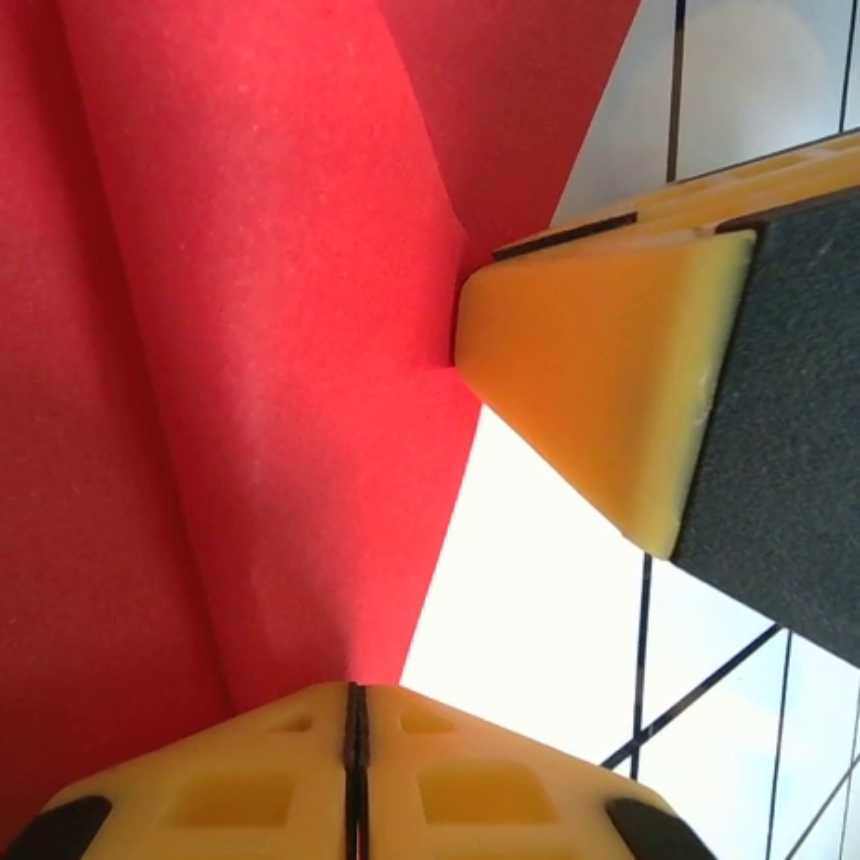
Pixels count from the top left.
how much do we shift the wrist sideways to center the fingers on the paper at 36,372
1.1 inches left
